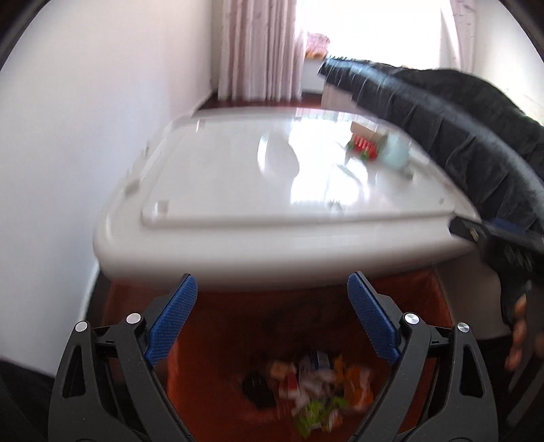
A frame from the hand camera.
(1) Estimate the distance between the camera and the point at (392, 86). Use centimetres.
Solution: 52.2 centimetres.
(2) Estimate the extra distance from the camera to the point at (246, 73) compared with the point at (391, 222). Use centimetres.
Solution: 130.4 centimetres.
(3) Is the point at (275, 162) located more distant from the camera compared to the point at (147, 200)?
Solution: Yes.
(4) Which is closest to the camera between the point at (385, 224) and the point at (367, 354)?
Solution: The point at (385, 224).
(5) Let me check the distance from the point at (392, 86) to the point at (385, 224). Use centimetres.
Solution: 60.4 centimetres.
